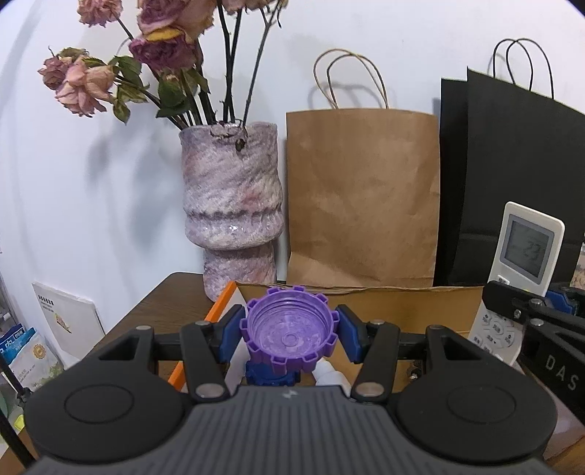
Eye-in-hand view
I'd like the distance from the camera to the brown paper bag at 362,197. Answer in millimetres. Leave out the unit.
=> 328
Measure the width of the purple ridged cap at 289,329 from the image. Answer in millimetres. Leave out the unit.
=> 48
which of the purple marbled vase at 232,205 and the remote at 519,270 does the camera see from farther away
=> purple marbled vase
What depth would a depth sensor at the camera report for the open cardboard box at 413,307? Answer in millimetres. Leave out the unit.
=> 283
The dark wooden table at 154,311 is how far from the camera? Answer in millimetres. Leave out the unit.
=> 348
